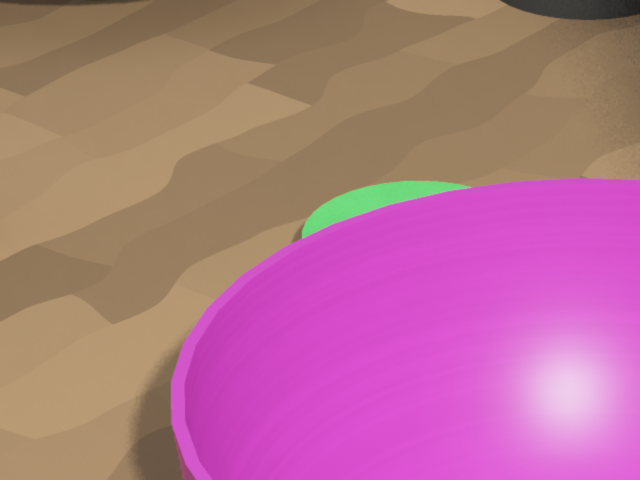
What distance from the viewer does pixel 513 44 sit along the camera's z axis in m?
0.93

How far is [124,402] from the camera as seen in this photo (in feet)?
2.37

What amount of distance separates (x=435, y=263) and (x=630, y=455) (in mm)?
70

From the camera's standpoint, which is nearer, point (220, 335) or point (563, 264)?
point (220, 335)

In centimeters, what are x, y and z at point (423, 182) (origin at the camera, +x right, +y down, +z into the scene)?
(3.2, -1.8, 79.3)

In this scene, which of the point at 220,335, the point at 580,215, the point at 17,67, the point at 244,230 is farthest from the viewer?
the point at 17,67

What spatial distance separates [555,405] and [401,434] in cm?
4.2

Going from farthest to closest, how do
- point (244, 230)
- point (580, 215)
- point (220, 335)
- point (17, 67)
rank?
point (17, 67) > point (244, 230) > point (580, 215) > point (220, 335)

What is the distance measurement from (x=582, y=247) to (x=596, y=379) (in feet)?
0.11

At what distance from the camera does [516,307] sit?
2.160 feet

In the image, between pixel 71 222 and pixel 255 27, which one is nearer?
pixel 71 222

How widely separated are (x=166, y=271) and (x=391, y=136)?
4.44 inches

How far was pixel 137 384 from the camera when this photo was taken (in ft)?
2.40

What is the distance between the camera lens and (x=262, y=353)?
620 mm

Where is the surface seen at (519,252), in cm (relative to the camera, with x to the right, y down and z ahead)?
(5.1, 0.3, 65.6)

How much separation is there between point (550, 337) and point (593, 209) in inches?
1.38

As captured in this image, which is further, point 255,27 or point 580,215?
point 255,27

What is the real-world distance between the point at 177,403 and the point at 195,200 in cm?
26.8

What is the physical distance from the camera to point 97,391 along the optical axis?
0.73 meters

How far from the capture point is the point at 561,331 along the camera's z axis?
659mm

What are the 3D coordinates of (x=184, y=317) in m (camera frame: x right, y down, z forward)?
(-0.040, 0.023, 0.764)

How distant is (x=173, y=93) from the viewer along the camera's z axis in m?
0.90

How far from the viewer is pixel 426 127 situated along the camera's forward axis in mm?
869
